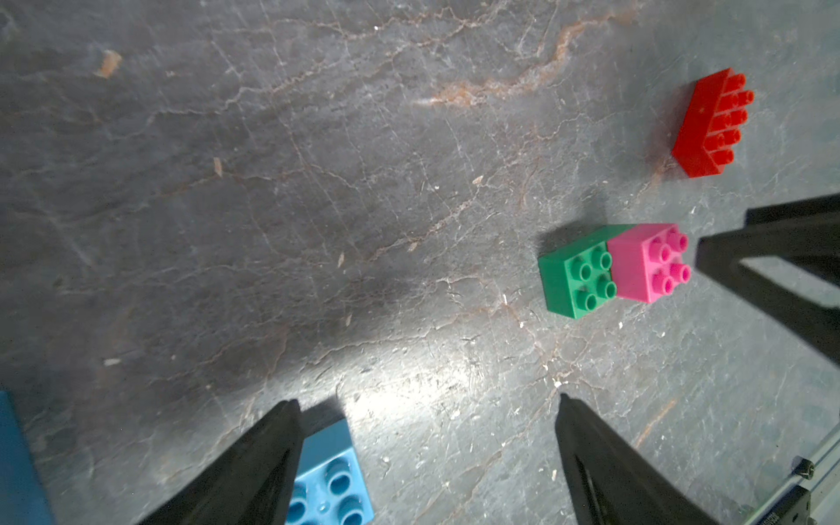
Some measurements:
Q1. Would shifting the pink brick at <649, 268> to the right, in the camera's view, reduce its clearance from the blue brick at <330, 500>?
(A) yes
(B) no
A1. B

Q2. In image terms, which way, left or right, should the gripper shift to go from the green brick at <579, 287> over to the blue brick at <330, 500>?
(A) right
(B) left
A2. B

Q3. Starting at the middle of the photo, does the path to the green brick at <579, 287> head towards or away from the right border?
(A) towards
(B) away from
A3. A

